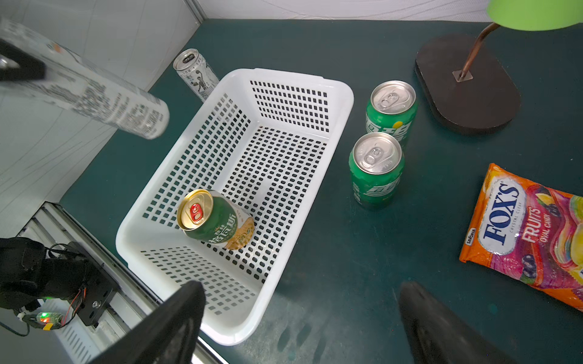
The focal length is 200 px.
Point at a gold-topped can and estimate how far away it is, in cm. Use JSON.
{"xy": [211, 220], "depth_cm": 26.7}
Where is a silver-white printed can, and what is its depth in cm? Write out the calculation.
Location: (193, 69)
Endpoints: (186, 82), (207, 64)
Apparent size = sqrt((207 - 186)**2 + (82 - 64)**2) = 28 px
True size ~ 5.5 cm
Distance = focal length * true size / apparent size = 200 * 5.5 / 28 = 39.3 cm
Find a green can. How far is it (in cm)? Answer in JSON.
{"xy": [375, 160], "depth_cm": 24.9}
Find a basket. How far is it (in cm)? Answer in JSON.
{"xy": [253, 148], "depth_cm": 44.8}
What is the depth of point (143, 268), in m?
0.266
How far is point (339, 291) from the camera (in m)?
0.298
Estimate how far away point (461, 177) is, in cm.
32.1
